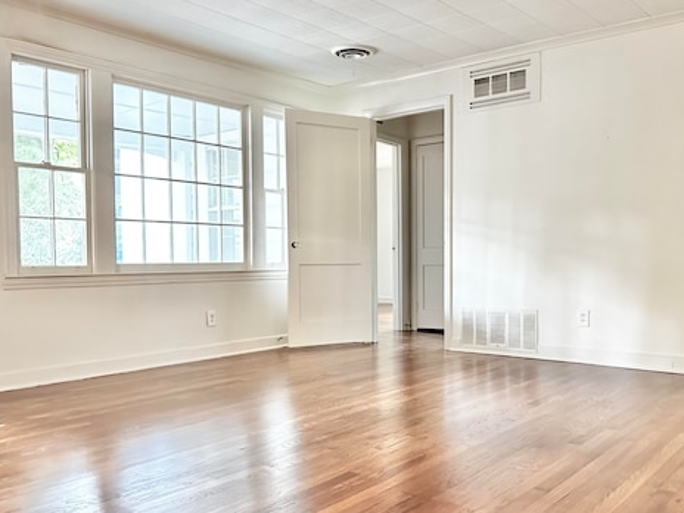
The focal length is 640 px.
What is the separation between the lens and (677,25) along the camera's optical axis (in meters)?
4.25

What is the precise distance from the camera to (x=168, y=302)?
16.4 ft

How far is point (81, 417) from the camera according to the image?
3327 millimetres

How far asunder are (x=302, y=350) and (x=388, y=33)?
104 inches

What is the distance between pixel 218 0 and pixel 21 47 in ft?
4.22

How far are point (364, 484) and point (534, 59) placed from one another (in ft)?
12.5

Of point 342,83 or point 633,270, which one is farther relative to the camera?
point 342,83

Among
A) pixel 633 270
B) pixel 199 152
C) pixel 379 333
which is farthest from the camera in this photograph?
pixel 379 333

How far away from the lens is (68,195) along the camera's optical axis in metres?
4.48

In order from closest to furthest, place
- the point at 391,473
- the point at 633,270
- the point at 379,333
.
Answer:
the point at 391,473 < the point at 633,270 < the point at 379,333

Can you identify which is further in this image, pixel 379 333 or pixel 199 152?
pixel 379 333

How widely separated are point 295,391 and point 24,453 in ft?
5.03

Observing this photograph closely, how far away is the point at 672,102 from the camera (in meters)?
4.26

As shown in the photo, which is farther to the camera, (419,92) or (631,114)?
(419,92)

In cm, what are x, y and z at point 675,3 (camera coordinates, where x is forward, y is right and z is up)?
(402, 213, 161)

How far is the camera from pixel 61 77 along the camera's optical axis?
177 inches

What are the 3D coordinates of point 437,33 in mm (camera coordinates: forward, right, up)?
(4657, 691, 1607)

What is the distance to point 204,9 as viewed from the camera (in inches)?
169

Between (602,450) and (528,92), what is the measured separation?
322 cm

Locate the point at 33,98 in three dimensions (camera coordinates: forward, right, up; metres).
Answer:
(4.37, -2.00, 1.02)

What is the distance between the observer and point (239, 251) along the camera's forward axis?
5.55 metres

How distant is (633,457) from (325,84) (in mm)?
4704

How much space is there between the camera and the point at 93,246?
14.9 feet
